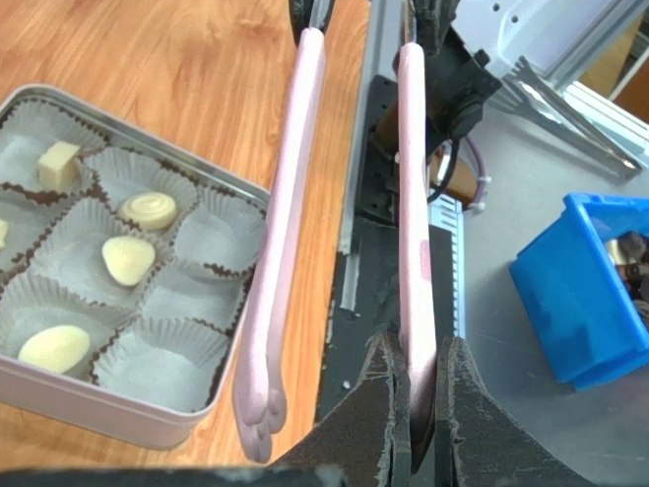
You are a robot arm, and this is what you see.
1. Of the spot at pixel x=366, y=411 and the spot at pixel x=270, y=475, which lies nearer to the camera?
spot at pixel x=270, y=475
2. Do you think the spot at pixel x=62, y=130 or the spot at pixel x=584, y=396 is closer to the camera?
spot at pixel x=62, y=130
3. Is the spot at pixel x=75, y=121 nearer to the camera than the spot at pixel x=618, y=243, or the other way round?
spot at pixel x=75, y=121
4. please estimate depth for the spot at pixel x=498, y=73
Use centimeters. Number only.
52.2
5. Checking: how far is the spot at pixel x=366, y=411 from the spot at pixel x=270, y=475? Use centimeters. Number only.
6.3
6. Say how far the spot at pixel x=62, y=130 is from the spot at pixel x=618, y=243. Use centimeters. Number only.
51.2
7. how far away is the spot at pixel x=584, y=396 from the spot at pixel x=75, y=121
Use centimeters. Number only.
48.5
